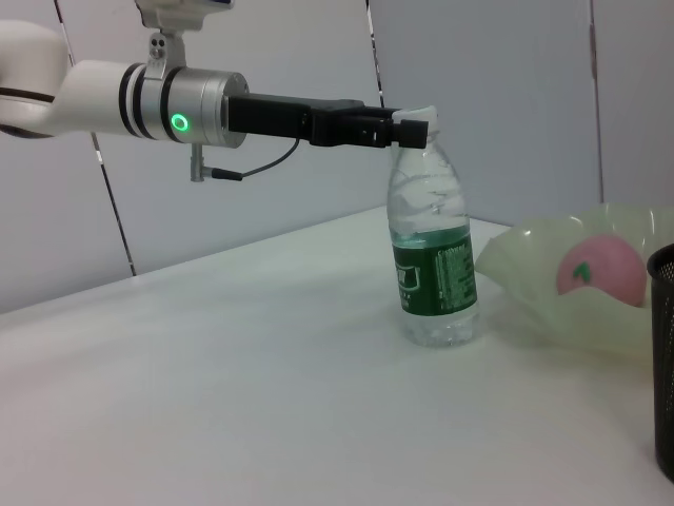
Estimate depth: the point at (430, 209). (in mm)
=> Depth: 457 millimeters.
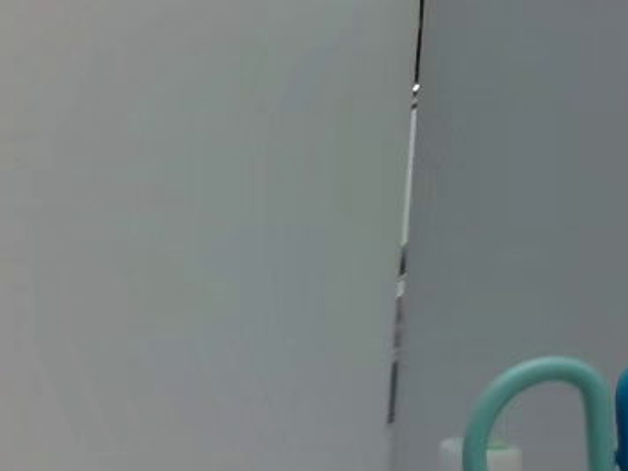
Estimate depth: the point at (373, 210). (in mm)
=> Depth: 902 millimeters.
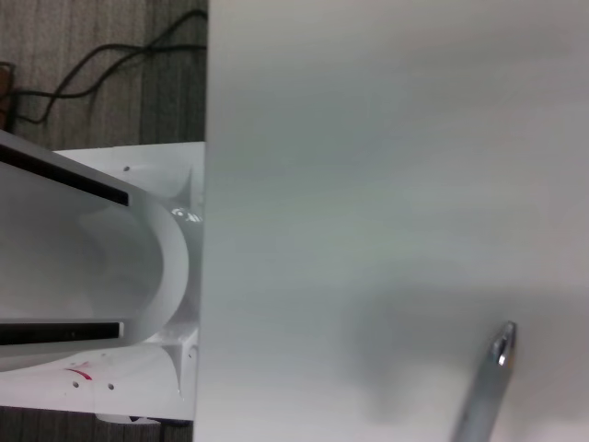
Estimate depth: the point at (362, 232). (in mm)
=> Depth: 237 millimeters.
